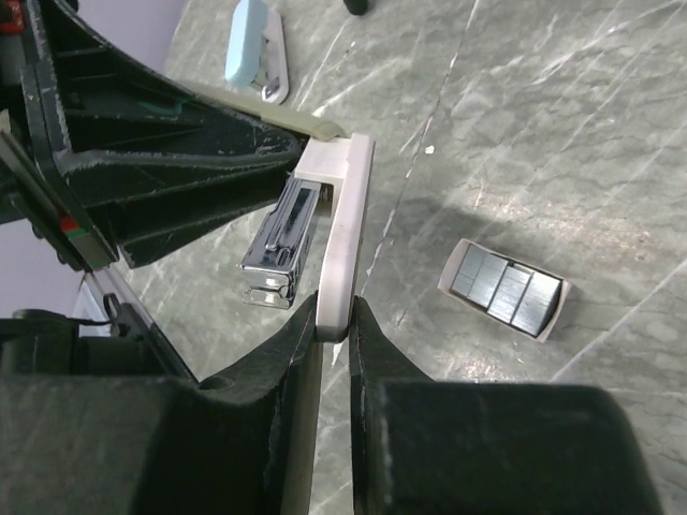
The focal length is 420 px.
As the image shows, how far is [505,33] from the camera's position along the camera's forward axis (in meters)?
0.236

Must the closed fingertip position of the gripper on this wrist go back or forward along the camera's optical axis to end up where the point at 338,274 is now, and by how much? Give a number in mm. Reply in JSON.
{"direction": "back", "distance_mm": 31}

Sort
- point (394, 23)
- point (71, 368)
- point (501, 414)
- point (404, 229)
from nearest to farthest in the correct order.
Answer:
point (501, 414)
point (404, 229)
point (394, 23)
point (71, 368)

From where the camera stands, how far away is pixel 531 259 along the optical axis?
8.07 inches

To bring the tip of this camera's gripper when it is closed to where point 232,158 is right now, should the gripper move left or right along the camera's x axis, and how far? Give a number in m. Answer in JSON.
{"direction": "left", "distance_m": 0.039}

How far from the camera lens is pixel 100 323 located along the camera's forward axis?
0.495 metres

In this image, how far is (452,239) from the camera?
237mm

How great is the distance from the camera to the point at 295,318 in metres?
0.120

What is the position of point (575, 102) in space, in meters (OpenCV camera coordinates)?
(0.109, -0.074, 0.203)

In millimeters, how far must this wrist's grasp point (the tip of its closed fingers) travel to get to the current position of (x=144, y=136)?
94

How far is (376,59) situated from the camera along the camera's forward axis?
0.304m

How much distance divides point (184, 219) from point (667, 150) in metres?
0.201

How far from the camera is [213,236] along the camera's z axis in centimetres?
42.1

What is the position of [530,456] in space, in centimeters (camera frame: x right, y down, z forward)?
(1.3, 1.5, 3.0)

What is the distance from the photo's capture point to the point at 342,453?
10.38 inches

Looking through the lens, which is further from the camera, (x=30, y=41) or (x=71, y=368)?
(x=71, y=368)

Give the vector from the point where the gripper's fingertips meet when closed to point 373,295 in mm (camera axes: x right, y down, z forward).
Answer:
(19, 7, 119)

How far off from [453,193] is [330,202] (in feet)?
0.351

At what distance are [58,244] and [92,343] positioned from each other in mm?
326

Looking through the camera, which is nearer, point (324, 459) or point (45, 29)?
point (45, 29)

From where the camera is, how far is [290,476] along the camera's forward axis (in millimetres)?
75

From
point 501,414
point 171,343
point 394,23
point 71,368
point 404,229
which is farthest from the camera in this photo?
point 171,343

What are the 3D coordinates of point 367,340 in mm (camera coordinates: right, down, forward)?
(4, 20, 101)

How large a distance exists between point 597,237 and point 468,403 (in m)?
0.185

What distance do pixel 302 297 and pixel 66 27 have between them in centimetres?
20.7

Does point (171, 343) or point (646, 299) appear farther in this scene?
point (171, 343)

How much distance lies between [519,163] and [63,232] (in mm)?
206
